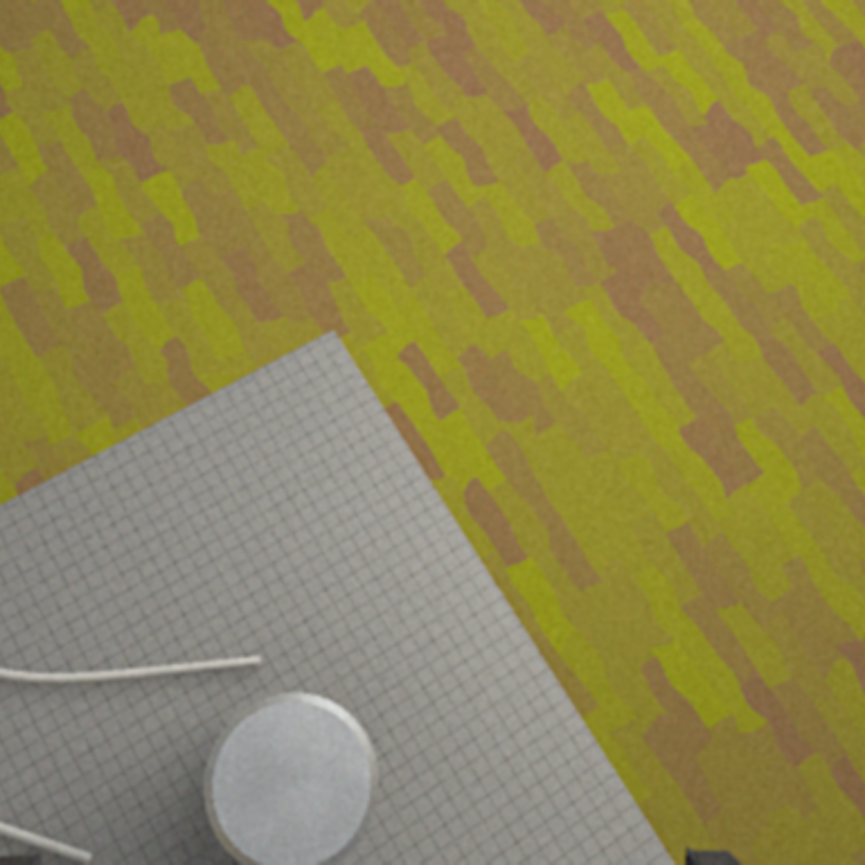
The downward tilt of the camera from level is 70°.
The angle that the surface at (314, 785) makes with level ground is 0°.
